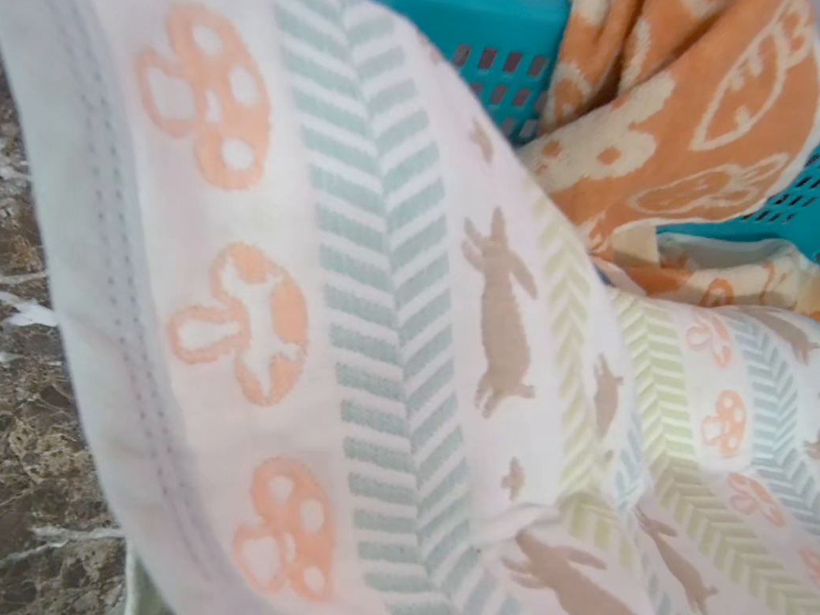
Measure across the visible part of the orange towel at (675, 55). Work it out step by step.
Physical span ≈ 10.4 cm
Opposite edges: (548, 94), (814, 13)
Span in pixels = sqrt((814 - 548)^2 + (94 - 13)^2) = 278 px
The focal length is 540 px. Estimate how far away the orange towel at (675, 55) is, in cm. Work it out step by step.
Depth = focal length * physical span / span in pixels = 540 * 10.4 / 278 = 20.2 cm
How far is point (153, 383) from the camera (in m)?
0.084
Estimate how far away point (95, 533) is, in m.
0.217
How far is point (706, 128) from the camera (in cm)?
20.4
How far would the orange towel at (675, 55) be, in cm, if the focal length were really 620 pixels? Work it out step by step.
Depth = focal length * physical span / span in pixels = 620 * 10.4 / 278 = 23.2 cm
